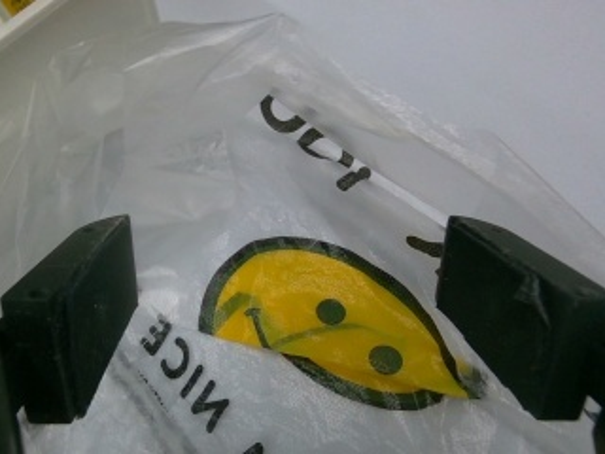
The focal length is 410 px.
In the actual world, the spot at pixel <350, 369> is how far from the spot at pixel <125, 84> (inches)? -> 5.2 inches
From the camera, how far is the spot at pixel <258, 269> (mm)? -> 179 millimetres
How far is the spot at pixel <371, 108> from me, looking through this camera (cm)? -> 13.6 centimetres
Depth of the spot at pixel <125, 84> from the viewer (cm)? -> 12.9 centimetres
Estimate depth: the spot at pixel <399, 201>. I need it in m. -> 0.177 metres
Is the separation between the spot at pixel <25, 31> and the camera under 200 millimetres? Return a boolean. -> true
